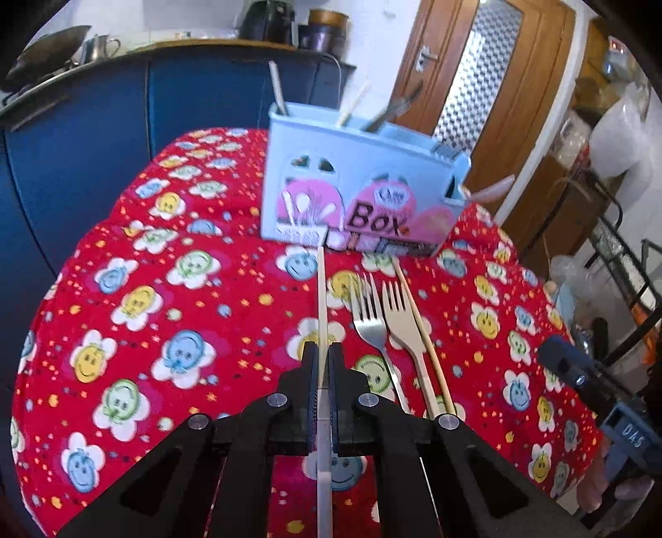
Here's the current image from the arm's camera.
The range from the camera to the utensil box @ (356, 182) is 0.181 meters.
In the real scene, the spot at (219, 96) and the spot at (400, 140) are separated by 0.703 meters, point to point.
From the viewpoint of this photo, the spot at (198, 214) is 0.240 meters away.
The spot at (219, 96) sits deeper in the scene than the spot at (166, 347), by 0.449 meters.
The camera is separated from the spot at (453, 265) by 0.249 meters.
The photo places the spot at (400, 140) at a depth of 0.212 meters.
